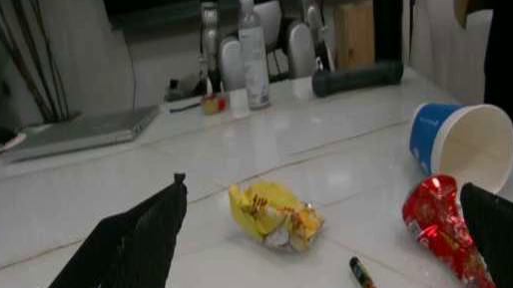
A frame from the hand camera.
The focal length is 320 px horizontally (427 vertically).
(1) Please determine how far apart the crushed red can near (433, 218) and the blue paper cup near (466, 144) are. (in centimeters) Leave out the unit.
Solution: 8.8
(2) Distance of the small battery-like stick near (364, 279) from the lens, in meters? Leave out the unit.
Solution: 0.273
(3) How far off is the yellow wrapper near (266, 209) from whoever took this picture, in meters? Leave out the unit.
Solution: 0.324
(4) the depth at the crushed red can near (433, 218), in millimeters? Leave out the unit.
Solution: 293
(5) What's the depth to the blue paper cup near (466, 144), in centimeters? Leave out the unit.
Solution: 33.4
